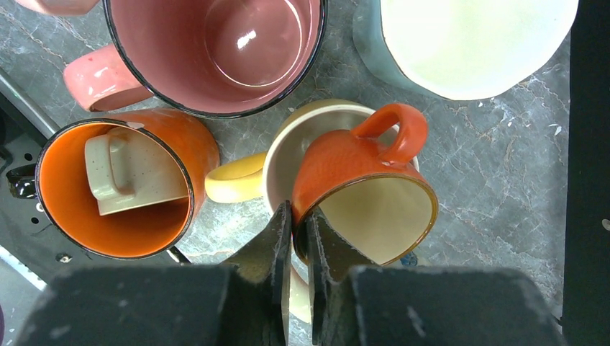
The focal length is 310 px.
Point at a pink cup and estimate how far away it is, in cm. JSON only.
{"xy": [219, 54], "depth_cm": 22.5}
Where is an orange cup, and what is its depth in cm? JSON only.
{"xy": [132, 233], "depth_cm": 20.8}
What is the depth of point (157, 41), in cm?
14.3
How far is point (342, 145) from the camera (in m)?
0.134
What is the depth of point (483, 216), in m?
0.280
